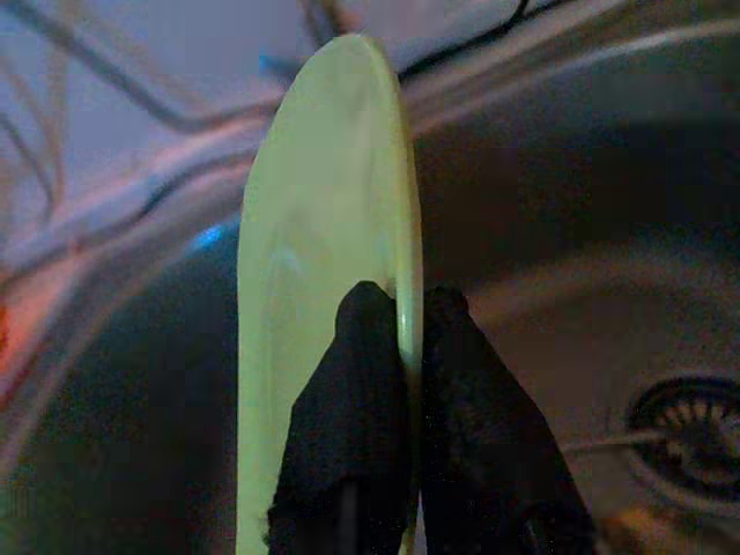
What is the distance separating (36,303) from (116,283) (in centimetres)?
9.5

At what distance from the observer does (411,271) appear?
0.252 feet

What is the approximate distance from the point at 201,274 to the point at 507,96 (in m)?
0.26

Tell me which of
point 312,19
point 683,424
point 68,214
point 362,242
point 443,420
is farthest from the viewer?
point 68,214

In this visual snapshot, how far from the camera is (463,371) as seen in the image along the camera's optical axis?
2.60 inches

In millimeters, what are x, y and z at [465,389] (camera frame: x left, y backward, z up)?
(-13, -64, -16)

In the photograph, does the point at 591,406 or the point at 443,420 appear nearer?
the point at 443,420

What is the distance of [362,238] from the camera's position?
0.14m

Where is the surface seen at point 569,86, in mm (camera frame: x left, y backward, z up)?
(-136, -311, 127)

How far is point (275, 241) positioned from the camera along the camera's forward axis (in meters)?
0.20

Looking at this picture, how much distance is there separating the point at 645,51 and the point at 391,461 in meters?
0.33

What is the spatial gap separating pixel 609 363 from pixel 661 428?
5.4 centimetres

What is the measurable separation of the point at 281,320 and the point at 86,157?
0.32 metres

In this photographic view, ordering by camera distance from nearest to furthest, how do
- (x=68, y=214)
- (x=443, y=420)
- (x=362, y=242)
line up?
(x=443, y=420) < (x=362, y=242) < (x=68, y=214)

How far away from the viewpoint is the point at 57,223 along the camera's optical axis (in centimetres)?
43.2

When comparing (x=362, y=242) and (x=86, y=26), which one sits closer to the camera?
(x=362, y=242)

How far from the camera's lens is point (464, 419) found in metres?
0.06

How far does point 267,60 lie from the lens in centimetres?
37.2

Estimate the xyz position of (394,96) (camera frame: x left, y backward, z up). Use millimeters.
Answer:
(-5, -88, 34)

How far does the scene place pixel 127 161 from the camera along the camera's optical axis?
41.0 cm

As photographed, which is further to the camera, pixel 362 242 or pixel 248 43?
pixel 248 43

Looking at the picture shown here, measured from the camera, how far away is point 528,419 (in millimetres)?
61

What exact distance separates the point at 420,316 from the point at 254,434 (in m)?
0.17
